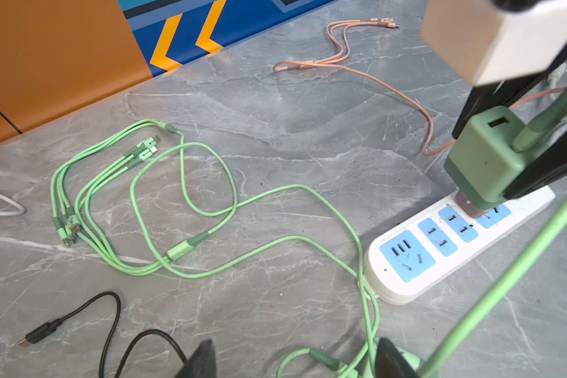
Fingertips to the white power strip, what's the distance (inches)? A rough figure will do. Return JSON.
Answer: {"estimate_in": 7}
